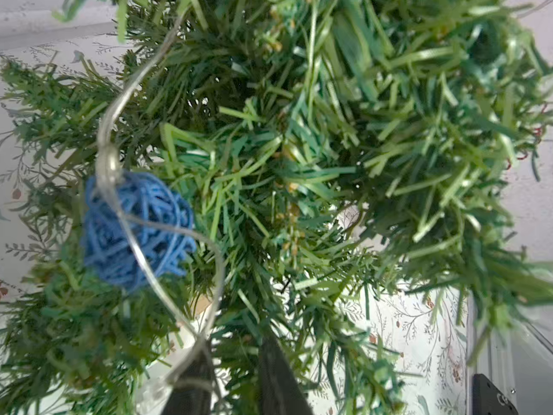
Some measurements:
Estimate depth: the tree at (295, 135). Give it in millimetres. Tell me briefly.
Measured from the camera, the tree at (295, 135) is 88 millimetres away.

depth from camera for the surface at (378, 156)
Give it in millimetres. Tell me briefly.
The camera sees the surface at (378, 156) at a depth of 90 millimetres.

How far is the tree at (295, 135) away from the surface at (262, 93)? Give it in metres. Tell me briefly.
The tree at (295, 135) and the surface at (262, 93) are 0.017 metres apart.

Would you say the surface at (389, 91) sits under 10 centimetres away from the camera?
yes

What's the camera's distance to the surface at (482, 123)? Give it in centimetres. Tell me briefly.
Measured from the camera, the surface at (482, 123) is 8.5 centimetres away.

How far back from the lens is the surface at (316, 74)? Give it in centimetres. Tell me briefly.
The surface at (316, 74) sits 8.0 centimetres from the camera.

